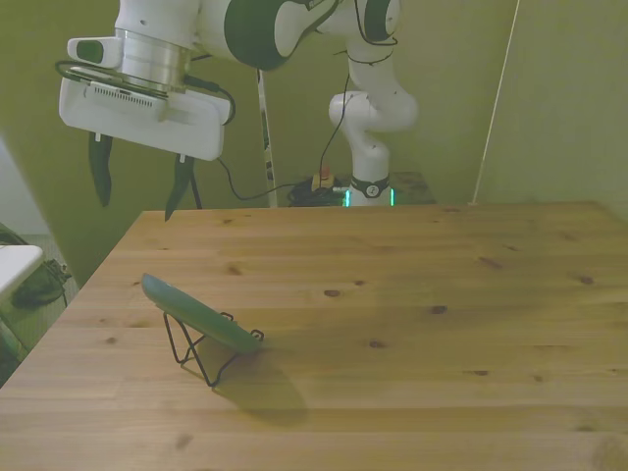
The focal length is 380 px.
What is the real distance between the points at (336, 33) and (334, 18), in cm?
3.7
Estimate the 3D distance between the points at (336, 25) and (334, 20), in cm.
1.0
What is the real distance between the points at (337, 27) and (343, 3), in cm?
5.3
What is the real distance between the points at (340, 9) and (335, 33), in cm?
6.0
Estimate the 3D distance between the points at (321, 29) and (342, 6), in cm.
8.9
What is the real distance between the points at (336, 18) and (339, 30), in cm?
2.8
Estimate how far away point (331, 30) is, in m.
0.80
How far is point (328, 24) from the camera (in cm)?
78.9
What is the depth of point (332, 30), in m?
0.80
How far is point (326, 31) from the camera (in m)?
0.82
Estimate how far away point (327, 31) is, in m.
0.81
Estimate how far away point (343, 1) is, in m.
0.74
